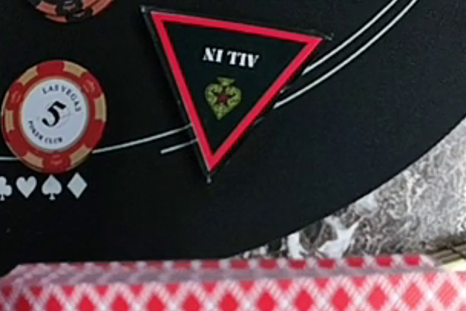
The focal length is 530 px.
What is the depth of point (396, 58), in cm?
18.1
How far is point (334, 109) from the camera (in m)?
0.186
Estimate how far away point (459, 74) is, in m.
0.180
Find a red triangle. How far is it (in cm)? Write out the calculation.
Position in the image: (158, 17)
Opposite edges: (211, 172), (234, 21)
Size in pixels = sqrt((234 - 211)^2 + (172 - 21)^2) = 153 px
True size ≈ 5.4 cm
Distance from the camera = focal length * true size / size in pixels = 530 * 5.4 / 153 = 18.7 cm
